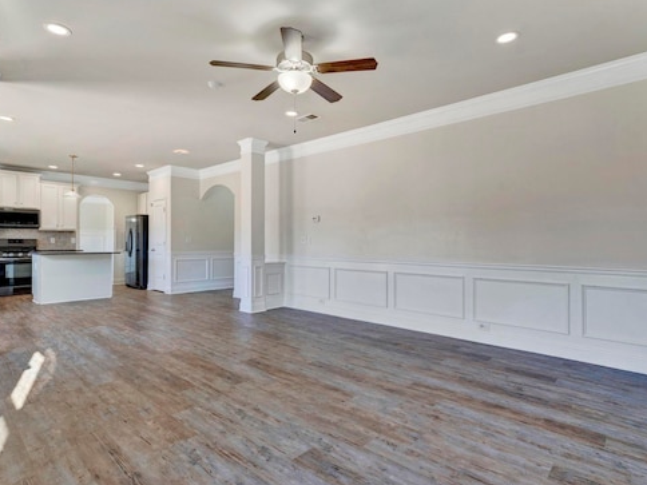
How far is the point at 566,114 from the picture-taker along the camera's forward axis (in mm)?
3796

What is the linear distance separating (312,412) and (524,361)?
7.77ft

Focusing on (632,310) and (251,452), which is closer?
(251,452)

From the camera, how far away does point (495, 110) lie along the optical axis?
13.9 ft

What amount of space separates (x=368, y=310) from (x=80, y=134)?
5032 mm

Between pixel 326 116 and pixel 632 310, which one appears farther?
pixel 326 116

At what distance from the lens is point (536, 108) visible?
396cm

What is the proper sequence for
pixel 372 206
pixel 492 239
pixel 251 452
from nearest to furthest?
1. pixel 251 452
2. pixel 492 239
3. pixel 372 206

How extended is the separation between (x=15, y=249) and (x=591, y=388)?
10.2 metres

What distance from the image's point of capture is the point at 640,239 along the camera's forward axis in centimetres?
345

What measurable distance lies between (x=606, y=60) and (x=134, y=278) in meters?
9.43

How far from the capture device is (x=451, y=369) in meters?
3.51

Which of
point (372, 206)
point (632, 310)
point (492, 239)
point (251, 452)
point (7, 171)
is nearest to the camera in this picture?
point (251, 452)

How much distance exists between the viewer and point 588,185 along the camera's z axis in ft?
12.1

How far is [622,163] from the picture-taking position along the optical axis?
3.52 meters

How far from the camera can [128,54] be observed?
3.10 meters

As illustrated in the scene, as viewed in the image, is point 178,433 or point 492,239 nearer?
point 178,433

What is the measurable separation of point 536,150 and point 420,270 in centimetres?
192

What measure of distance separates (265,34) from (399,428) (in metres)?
3.02

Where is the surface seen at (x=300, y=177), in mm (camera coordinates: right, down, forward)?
(-413, -1137, 6329)

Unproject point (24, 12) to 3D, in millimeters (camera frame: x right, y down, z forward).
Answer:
(-2122, -1632, 2512)

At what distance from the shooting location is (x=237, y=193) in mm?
7549

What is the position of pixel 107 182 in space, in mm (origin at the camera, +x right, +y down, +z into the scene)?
(-5473, -1525, 9083)
